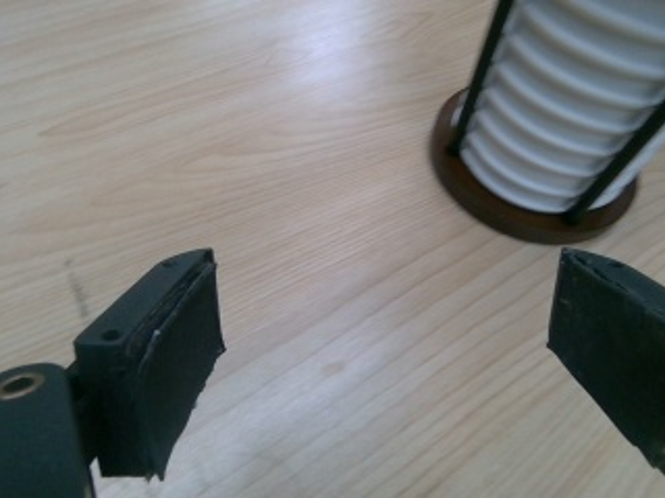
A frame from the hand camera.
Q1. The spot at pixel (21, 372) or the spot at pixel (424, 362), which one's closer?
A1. Pretty sure it's the spot at pixel (21, 372).

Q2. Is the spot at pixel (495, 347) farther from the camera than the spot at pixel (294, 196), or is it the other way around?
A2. I think the spot at pixel (294, 196).

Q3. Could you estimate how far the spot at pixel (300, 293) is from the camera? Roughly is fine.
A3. It's roughly 19 cm from the lens.

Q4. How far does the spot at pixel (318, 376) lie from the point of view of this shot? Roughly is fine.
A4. I'd estimate 17 cm.

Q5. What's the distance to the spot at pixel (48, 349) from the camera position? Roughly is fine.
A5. Looks like 17 cm.

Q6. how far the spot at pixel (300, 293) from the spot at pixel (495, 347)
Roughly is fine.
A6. Roughly 8 cm.

